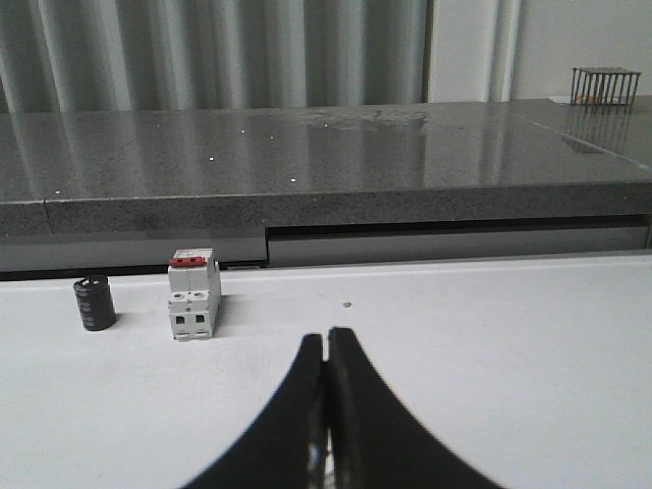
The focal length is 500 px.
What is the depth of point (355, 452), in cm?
6.9
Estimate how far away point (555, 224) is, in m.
0.613
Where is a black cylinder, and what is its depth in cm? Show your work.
Pixel: (94, 300)
Edge pixels: (88, 276), (102, 329)
Size in pixels = √((102 - 88)² + (329 - 276)²) = 55 px
Real size ≈ 5.2 cm
Depth = focal length · real size / size in pixels = 500 · 5.2 / 55 = 47.3 cm
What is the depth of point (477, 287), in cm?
54.2
